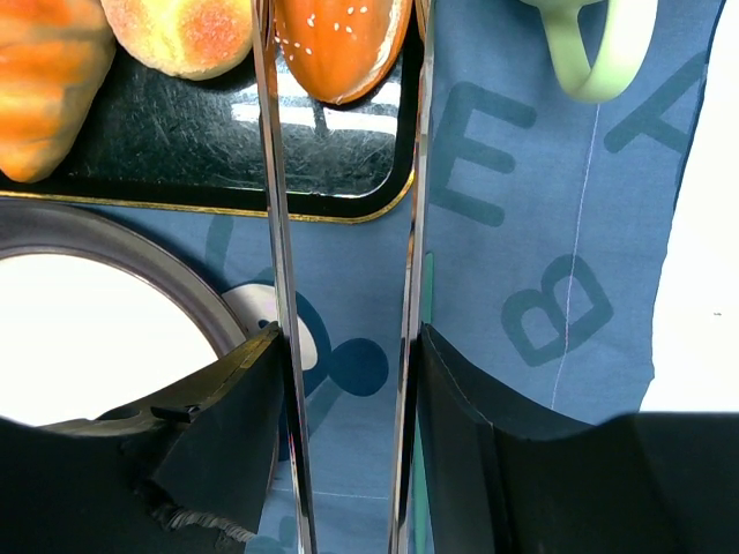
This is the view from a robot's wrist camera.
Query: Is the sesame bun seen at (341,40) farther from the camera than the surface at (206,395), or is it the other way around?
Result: sesame bun seen at (341,40)
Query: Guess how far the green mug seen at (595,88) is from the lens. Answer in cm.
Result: 14.3
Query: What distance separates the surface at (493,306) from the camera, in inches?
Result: 9.1
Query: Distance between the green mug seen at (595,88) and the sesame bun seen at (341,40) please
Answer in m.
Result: 0.094
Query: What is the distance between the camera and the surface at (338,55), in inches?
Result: 7.0
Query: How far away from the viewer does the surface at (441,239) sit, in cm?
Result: 22.4
